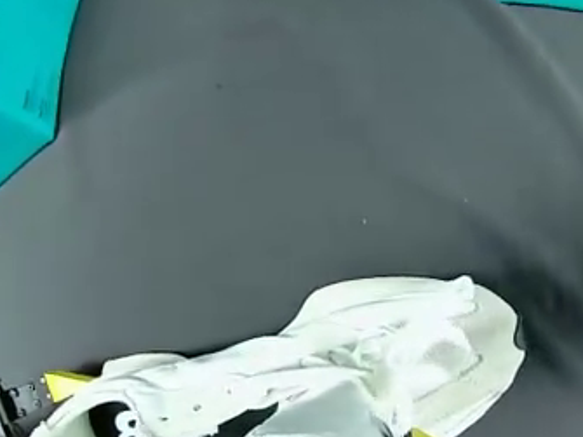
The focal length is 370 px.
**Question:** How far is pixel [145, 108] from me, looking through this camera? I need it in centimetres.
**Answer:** about 26.7 centimetres

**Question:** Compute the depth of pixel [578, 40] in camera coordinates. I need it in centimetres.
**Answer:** about 21.9 centimetres

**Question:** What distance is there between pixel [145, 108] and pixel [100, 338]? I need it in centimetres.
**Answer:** about 17.3 centimetres

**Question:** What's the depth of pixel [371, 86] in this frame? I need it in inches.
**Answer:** about 9.3 inches

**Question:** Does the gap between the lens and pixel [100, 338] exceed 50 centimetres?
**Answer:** no

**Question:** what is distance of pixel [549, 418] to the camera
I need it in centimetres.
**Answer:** about 17.6 centimetres

